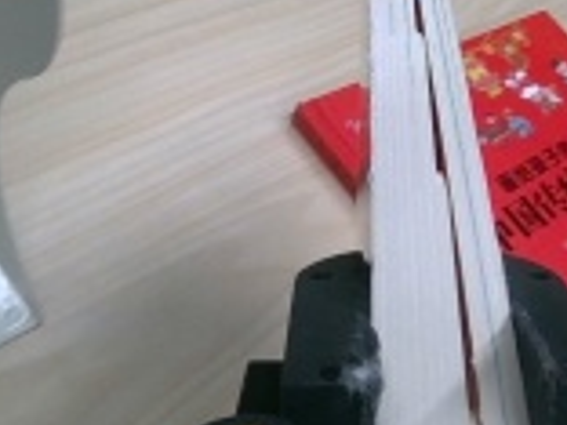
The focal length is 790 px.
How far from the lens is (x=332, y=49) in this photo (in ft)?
1.217

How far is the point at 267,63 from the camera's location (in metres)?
0.353

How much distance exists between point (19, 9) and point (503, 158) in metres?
0.226

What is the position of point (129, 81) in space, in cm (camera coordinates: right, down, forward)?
(-6.1, -5.2, 32.5)

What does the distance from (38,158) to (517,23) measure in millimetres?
249

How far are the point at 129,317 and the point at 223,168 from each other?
7.5 centimetres

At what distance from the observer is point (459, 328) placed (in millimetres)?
89

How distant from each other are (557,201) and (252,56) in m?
0.149

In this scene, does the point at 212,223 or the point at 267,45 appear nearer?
the point at 212,223

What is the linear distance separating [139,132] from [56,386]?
108 millimetres

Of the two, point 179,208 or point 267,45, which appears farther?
point 267,45

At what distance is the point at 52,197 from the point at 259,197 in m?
0.076

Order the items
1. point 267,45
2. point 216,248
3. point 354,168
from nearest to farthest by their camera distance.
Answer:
1. point 216,248
2. point 354,168
3. point 267,45

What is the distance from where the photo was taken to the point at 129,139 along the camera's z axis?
309mm

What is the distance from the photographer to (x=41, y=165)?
0.293m

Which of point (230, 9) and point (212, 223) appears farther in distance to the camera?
point (230, 9)

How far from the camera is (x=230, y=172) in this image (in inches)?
12.35

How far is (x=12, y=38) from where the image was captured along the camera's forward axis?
0.194 m

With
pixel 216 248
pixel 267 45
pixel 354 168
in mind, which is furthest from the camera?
pixel 267 45

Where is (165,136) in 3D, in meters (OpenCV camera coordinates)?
(-0.045, -0.029, 0.315)

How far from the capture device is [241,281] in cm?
28.8

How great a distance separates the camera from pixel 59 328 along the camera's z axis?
0.259 m

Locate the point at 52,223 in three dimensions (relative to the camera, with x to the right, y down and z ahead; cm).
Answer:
(-7.9, 0.4, 28.1)
